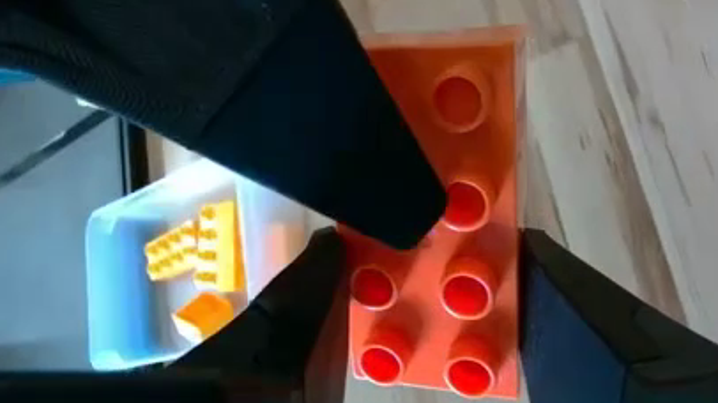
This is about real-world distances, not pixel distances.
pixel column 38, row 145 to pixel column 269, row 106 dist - 303.7 centimeters
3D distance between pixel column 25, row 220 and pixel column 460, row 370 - 302.6 centimeters
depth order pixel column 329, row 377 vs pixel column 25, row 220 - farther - pixel column 25, row 220
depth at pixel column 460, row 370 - 9.8 centimeters
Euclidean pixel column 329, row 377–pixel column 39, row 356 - 278.6 centimeters
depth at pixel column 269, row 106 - 7.4 centimeters
